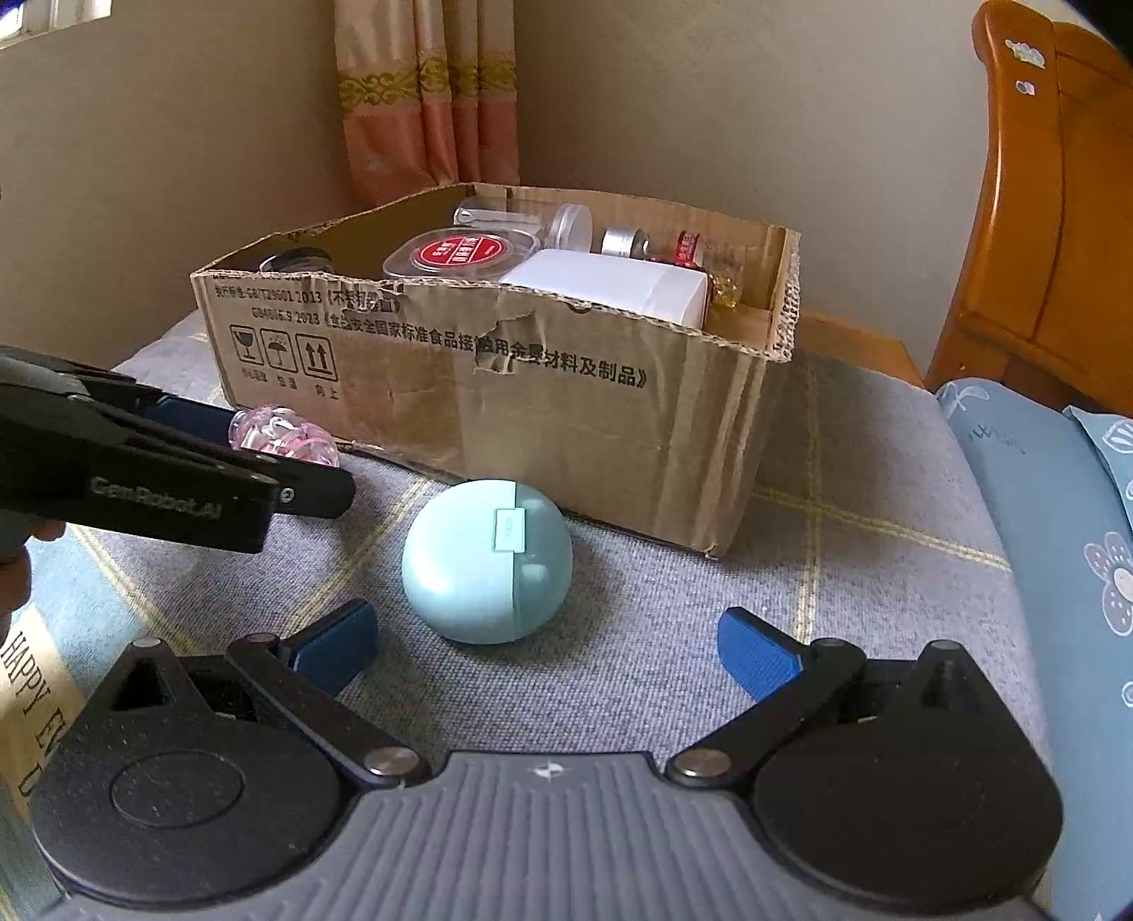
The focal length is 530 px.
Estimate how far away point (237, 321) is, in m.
0.196
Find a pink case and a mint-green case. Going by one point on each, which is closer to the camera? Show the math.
Pink case: at (284, 436), depth ≈ 18.3 cm
Mint-green case: at (487, 560), depth ≈ 14.5 cm
Depths: 14.5 < 18.3
Closer to the camera: mint-green case
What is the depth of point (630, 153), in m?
0.759
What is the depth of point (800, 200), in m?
0.684
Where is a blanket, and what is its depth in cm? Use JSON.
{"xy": [850, 567], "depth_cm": 17.1}
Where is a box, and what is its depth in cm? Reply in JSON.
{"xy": [567, 404], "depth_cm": 15.5}
